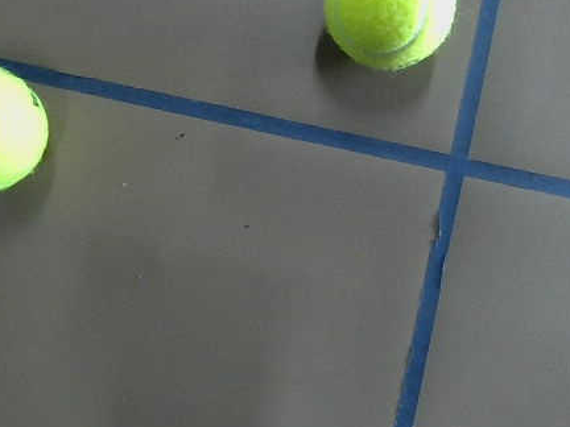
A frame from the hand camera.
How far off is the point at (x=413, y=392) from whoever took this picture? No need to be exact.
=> 34 centimeters
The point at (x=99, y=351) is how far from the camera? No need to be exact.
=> 35 centimeters
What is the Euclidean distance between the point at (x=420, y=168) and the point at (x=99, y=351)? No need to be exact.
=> 21 centimeters
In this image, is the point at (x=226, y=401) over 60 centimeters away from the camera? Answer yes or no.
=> No
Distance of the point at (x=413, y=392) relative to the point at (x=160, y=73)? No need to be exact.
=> 23 centimeters
